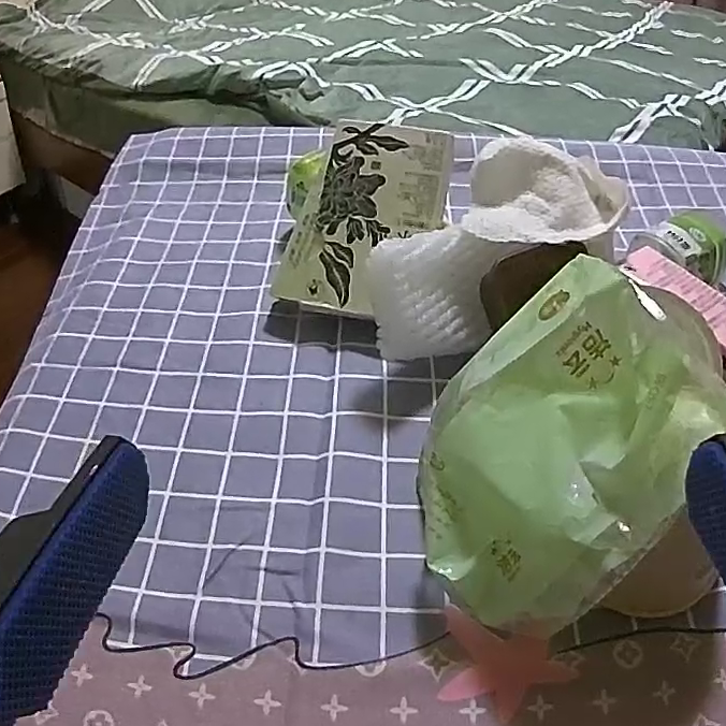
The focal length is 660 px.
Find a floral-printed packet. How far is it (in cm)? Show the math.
Position in the image: (366, 212)
Edges: (335, 312), (403, 127)
Span in the image = √((403 - 335)² + (312 - 127)²) = 197 px
Physical span ≈ 11.9 cm
Distance = focal length · physical span / span in the image = 660 · 11.9 / 197 = 39.9 cm
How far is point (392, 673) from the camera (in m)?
0.224
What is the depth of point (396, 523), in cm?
28.6
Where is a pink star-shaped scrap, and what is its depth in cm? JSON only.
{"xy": [506, 665], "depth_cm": 22.7}
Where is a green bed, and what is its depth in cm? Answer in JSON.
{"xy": [393, 40], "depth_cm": 148.8}
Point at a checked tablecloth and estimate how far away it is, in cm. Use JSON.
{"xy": [221, 375], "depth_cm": 36.2}
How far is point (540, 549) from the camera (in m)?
0.211
